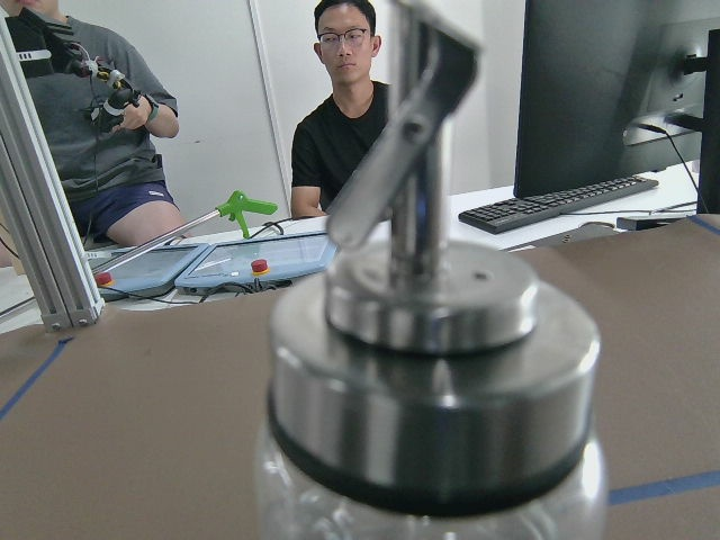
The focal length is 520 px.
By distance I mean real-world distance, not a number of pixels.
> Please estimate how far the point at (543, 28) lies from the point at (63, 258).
Around 65.6 centimeters, point to point.
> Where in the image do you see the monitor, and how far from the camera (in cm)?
(608, 90), 73.6 centimeters
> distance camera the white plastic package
I'd need a view that shows the white plastic package, and this one doesn't.
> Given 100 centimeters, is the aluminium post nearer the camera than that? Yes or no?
Yes
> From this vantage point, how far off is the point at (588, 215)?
Close to 106.4 centimeters.
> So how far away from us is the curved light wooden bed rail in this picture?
I can't spot any curved light wooden bed rail.
